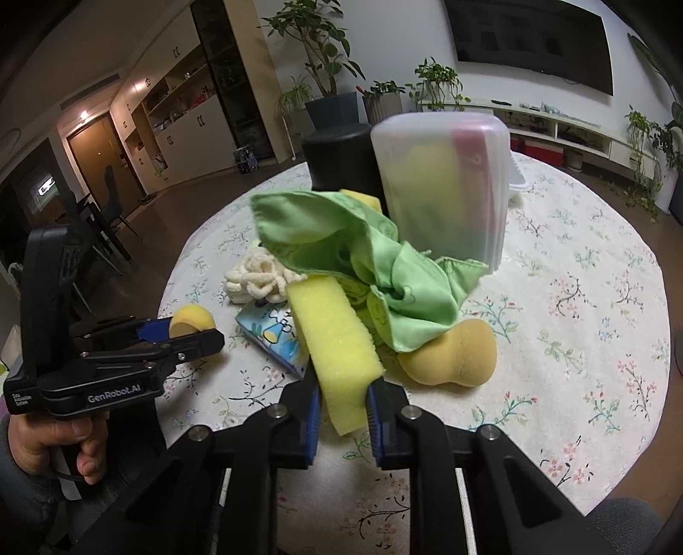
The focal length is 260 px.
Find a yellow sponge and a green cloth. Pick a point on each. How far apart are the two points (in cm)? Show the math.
Yellow sponge: pixel (340, 346), depth ≈ 10.0 cm
Green cloth: pixel (413, 295), depth ≈ 10.8 cm
Difference in the image plane ≈ 3.7 cm
Depth difference = 10.8 - 10.0 = 0.8 cm
Straight-line distance = sqrt(difference in the image plane^2 + depth difference^2) = sqrt(3.7^2 + 0.8^2) = 3.8 cm
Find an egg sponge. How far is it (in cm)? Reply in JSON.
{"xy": [463, 355], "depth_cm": 12.4}
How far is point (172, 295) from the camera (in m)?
0.281
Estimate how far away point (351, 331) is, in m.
0.104
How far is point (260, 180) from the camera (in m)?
2.031
